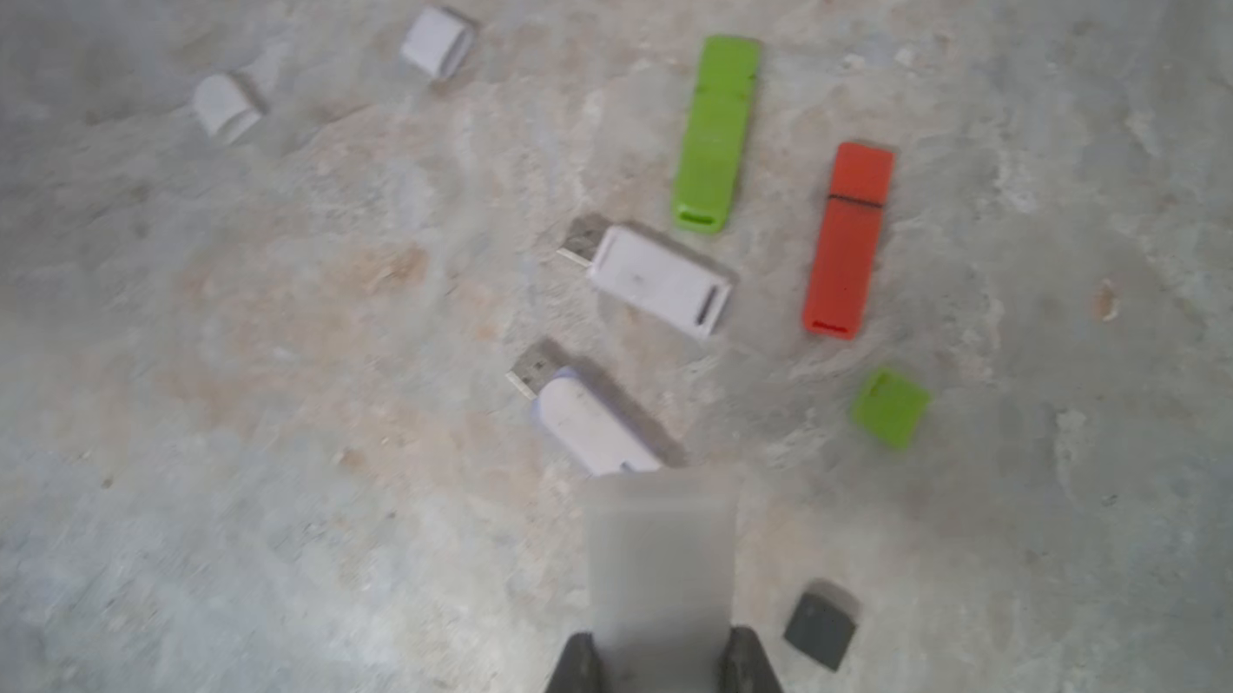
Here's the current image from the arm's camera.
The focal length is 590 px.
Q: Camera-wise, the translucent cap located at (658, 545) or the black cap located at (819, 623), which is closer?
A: the translucent cap
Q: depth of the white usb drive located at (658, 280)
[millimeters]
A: around 187 millimeters
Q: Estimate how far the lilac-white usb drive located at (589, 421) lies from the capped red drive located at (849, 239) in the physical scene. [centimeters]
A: around 9.9 centimeters
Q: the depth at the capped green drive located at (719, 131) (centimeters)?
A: around 18.9 centimeters
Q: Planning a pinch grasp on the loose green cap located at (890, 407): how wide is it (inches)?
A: around 0.7 inches
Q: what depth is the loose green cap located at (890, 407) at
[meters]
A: around 0.177 meters
